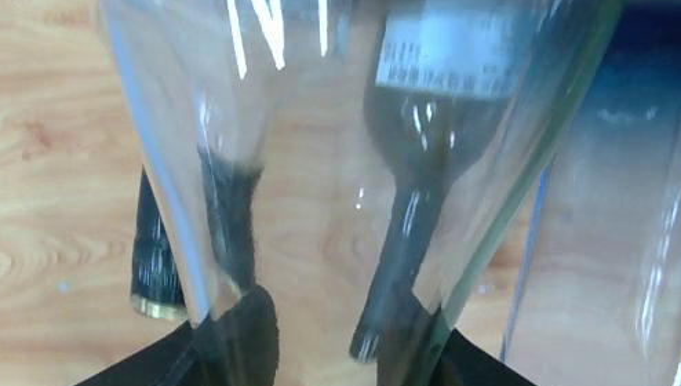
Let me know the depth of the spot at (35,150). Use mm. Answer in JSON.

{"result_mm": 411}

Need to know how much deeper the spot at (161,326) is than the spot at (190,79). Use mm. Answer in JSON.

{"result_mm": 222}

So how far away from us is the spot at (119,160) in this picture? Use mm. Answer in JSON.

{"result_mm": 389}

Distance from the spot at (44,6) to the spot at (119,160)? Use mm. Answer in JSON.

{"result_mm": 113}

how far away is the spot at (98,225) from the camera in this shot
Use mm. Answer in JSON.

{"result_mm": 400}

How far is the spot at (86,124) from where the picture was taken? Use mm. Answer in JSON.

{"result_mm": 395}

